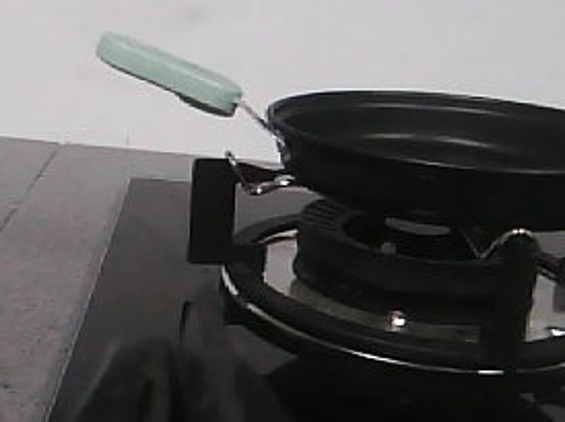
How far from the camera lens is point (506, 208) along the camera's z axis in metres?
0.385

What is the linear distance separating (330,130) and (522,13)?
11.04 inches

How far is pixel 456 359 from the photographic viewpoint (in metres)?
0.402

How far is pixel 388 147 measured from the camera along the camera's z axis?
50.7 centimetres

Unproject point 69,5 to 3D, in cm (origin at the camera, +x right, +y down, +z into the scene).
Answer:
(-15.1, -14.7, 70.5)

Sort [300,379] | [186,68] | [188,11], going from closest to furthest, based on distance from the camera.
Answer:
[300,379], [186,68], [188,11]

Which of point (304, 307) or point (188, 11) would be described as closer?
point (304, 307)

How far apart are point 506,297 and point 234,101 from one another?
5.45 inches

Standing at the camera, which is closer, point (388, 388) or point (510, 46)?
point (388, 388)

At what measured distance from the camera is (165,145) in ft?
2.437

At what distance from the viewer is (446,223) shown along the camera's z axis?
1.287ft

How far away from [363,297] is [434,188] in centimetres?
7.3

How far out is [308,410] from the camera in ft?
1.197

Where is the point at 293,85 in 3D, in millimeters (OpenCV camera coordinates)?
(8, -91, 734)

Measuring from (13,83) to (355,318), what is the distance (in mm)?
396

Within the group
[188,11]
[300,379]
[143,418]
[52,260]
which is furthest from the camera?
[188,11]

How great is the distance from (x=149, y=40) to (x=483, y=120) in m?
0.287

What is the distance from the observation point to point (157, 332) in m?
0.417

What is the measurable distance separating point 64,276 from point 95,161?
228 mm

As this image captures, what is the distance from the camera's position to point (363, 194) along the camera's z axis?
0.394m

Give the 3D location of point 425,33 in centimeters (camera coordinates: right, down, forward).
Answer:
(10.1, -12.6, 72.7)

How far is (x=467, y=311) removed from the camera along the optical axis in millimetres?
426

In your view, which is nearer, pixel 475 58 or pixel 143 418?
pixel 143 418
